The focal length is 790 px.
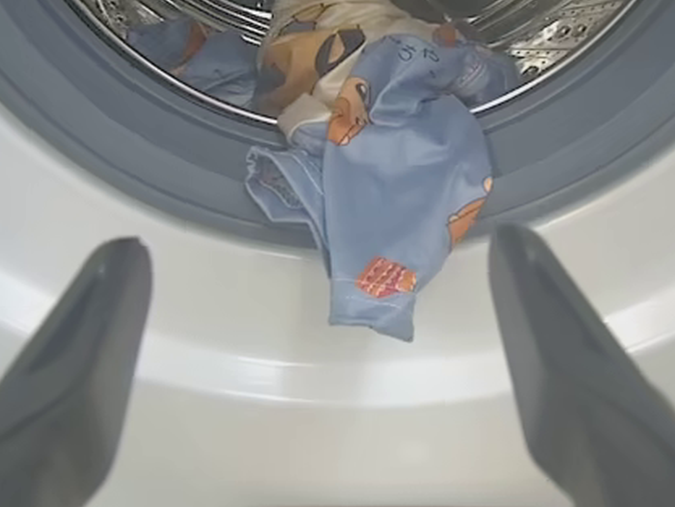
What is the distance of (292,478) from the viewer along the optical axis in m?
0.446

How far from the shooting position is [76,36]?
35.5cm

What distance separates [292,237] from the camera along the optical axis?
363mm

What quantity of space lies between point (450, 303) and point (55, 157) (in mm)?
190

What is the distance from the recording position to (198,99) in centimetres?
40.2

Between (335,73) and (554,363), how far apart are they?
1.039ft

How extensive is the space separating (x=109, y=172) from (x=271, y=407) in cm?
14.5

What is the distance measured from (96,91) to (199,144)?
0.052 metres

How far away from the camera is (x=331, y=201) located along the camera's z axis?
30.9 centimetres

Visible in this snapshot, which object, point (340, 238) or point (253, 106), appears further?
point (253, 106)

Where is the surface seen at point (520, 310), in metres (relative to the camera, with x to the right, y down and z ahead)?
(0.020, 0.006, 0.089)

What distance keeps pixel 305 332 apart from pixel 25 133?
0.519 feet

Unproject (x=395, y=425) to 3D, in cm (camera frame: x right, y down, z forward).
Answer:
(2.9, 8.6, 41.7)

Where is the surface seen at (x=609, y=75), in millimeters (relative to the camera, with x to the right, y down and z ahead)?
(114, -75, 331)

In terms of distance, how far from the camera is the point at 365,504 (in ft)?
1.506

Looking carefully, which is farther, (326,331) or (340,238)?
(326,331)

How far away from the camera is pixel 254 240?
0.365 metres

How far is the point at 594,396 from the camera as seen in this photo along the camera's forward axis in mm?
77

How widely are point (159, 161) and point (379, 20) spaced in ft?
0.523

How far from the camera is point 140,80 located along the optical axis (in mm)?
386
